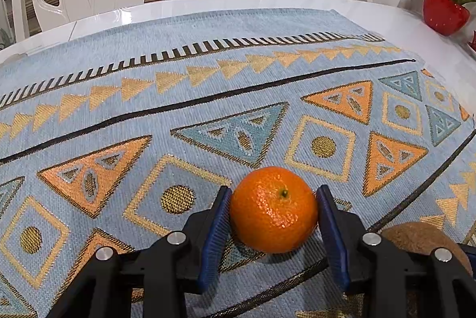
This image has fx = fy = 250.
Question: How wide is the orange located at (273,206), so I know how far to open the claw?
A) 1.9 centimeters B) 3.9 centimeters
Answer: B) 3.9 centimeters

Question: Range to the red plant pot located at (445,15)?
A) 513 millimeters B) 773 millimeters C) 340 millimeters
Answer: A) 513 millimeters

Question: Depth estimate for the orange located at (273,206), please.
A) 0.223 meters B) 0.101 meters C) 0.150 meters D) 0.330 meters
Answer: B) 0.101 meters

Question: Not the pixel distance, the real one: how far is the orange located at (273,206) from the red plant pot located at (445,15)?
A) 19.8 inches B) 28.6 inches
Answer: B) 28.6 inches

